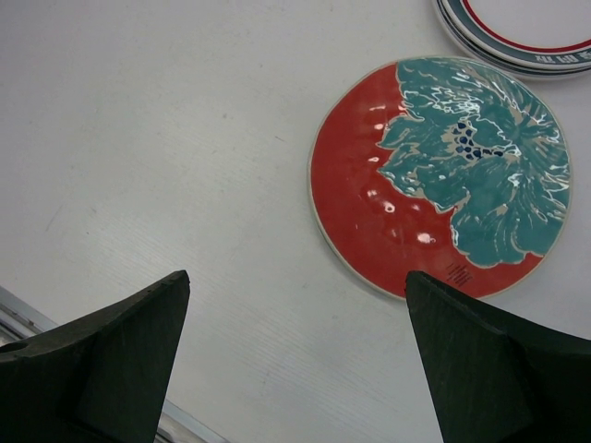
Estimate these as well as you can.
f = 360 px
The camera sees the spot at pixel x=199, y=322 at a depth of 34.4 centimetres.
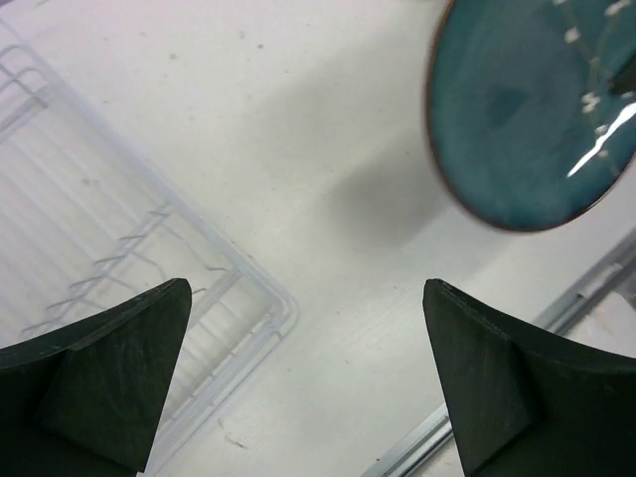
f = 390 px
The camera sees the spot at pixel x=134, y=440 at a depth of 10.6 centimetres.
